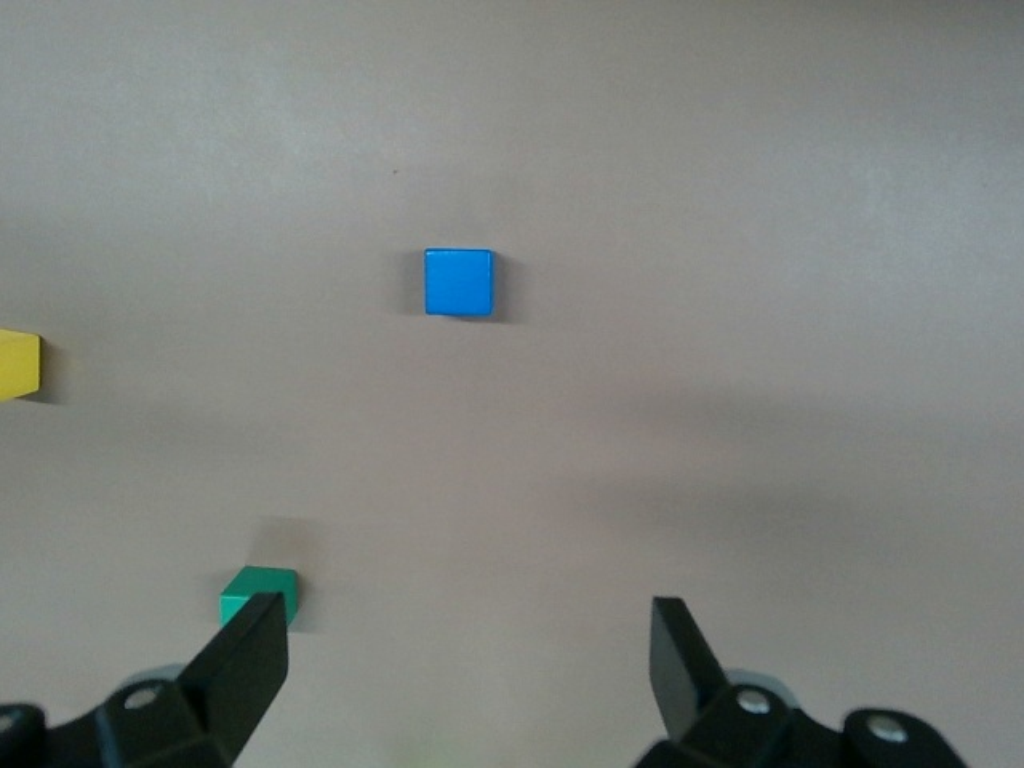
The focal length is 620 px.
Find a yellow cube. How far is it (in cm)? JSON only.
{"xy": [18, 364], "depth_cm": 50.9}
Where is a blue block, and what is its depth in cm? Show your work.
Position in the image: (460, 280)
Edges: (423, 283), (495, 283)
Size in the image = 495 - 423 = 72 px
Physical size ≈ 5.4 cm
Distance from the camera = focal length × physical size / size in the image = 620 × 5.4 / 72 = 46.5 cm
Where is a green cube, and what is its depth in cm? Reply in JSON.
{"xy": [263, 578], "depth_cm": 56.5}
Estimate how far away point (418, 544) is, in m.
0.573
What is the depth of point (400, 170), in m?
0.497
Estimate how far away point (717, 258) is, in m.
0.512
